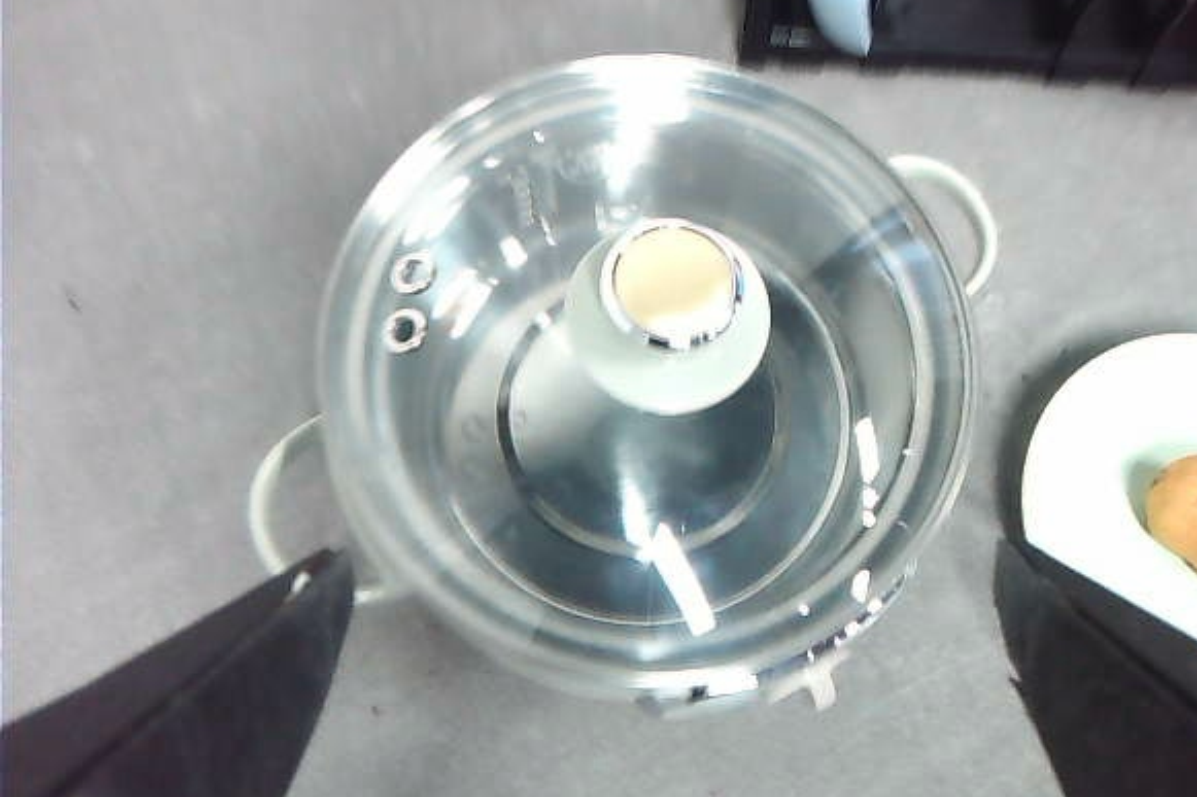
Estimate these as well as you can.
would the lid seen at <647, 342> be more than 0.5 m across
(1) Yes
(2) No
(2)
